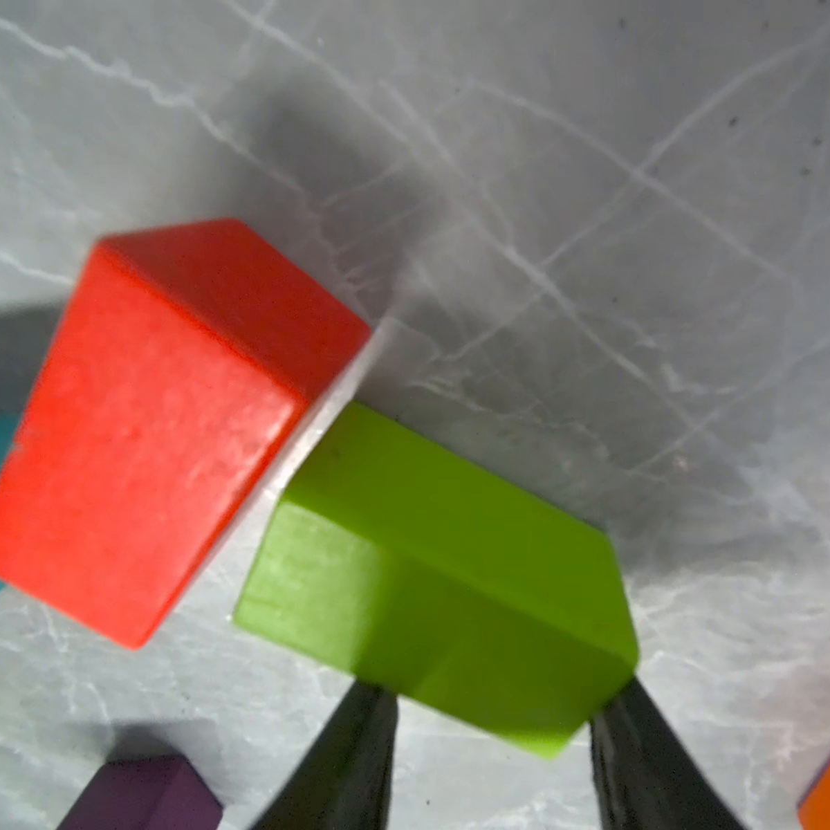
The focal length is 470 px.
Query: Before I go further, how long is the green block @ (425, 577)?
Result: That's around 0.061 m.
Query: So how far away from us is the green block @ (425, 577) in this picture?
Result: Around 0.071 m.
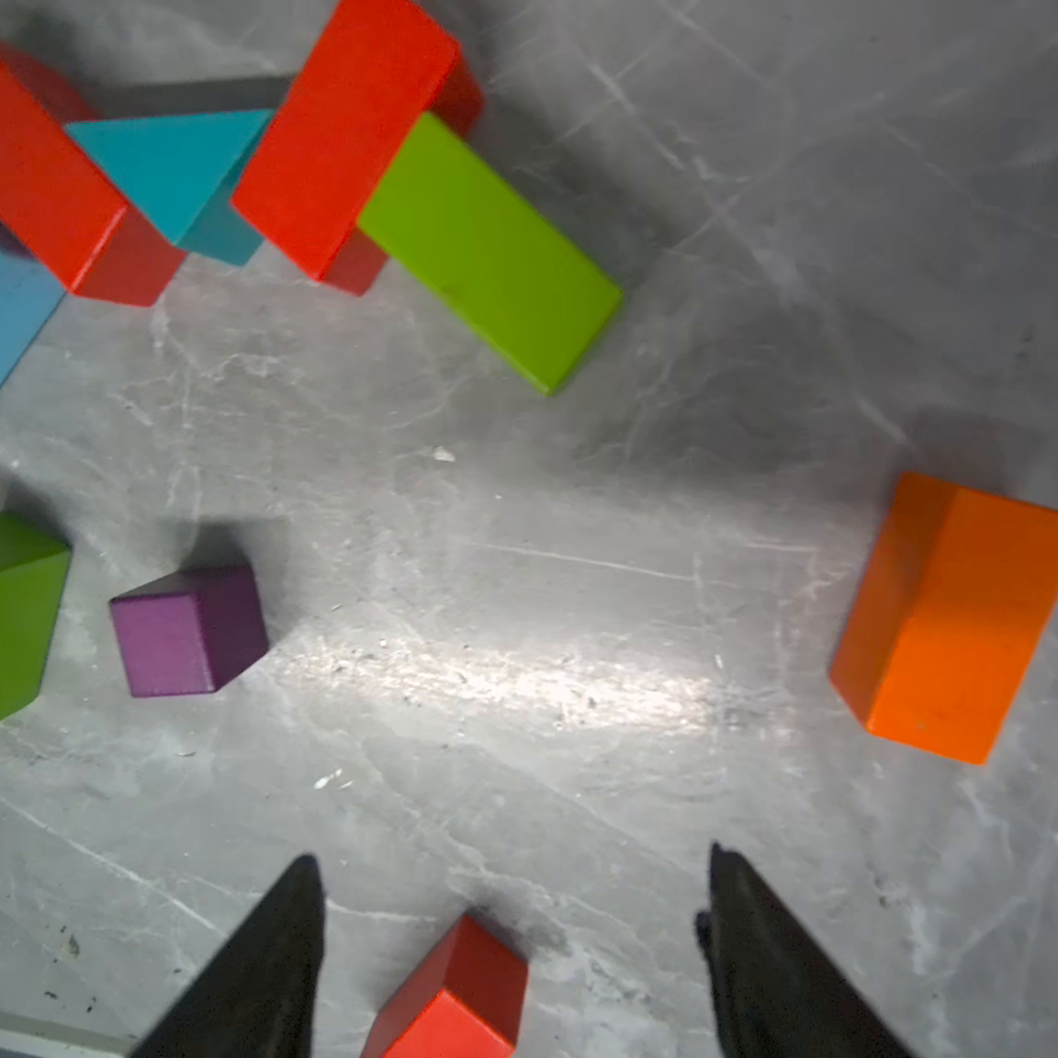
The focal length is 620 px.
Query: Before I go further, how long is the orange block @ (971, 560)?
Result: That's around 0.059 m.
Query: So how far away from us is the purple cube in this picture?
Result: Around 0.180 m.
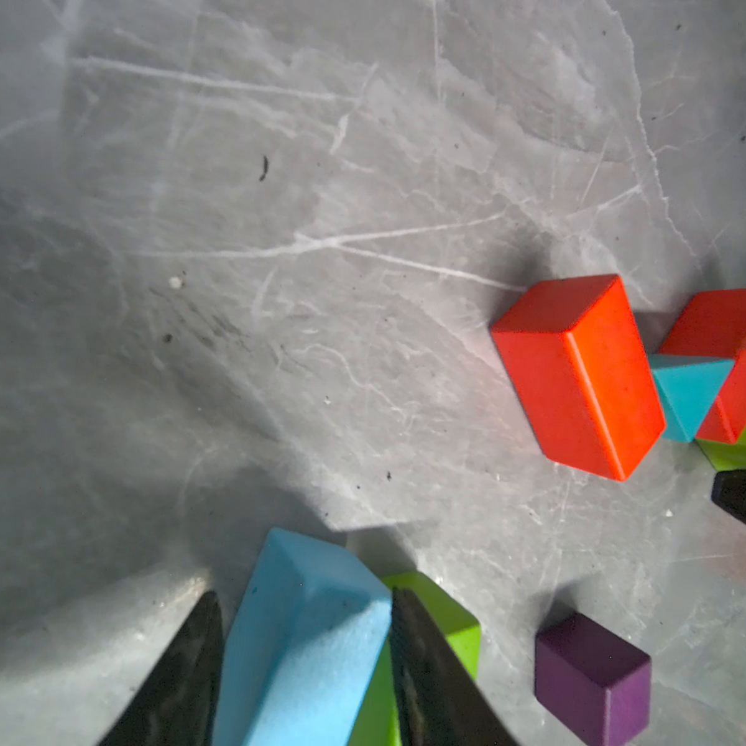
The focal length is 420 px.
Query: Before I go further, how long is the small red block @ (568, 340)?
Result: That's around 0.067 m.
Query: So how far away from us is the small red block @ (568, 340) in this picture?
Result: Around 0.124 m.
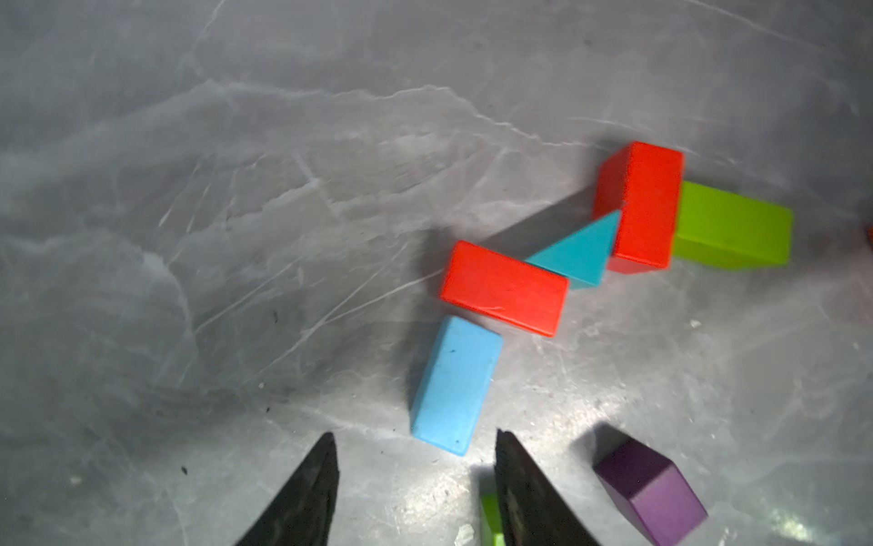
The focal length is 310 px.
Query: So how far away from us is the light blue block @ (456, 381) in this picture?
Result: Around 0.148 m.
